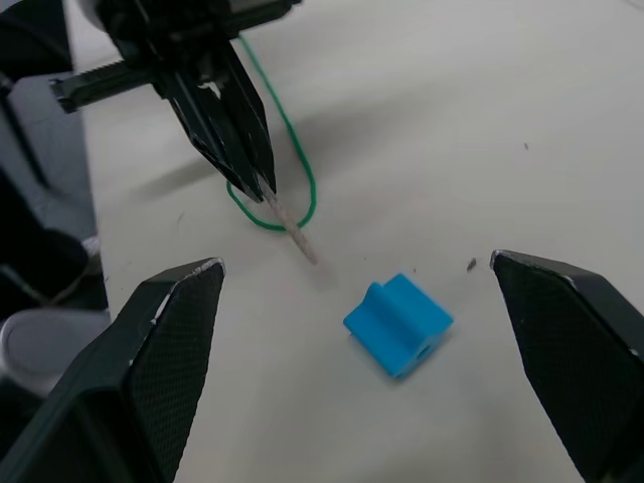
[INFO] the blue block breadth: 3.3 cm.
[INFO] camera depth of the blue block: 14.7 cm.
